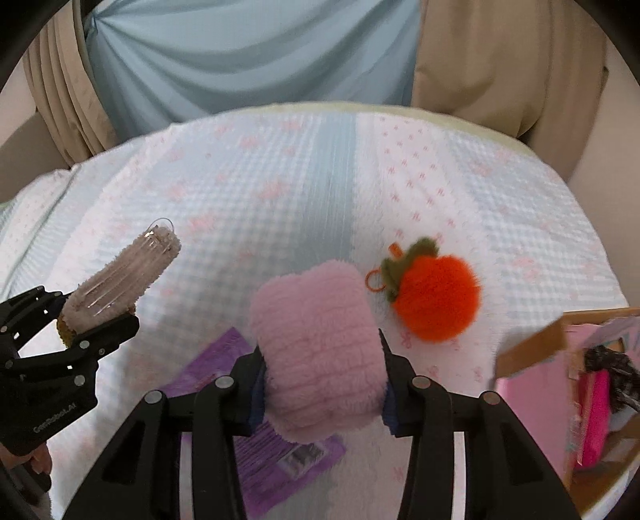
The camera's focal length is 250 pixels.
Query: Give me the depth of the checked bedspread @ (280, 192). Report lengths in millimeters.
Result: Approximately 317 millimeters.
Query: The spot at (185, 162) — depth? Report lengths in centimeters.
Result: Approximately 39.4 centimeters.
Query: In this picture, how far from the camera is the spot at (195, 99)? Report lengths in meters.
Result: Approximately 0.663 meters.
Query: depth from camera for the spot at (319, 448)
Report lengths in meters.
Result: Approximately 0.163 meters.
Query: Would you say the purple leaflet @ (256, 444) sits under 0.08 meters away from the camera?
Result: No.
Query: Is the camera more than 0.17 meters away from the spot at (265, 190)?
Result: Yes.
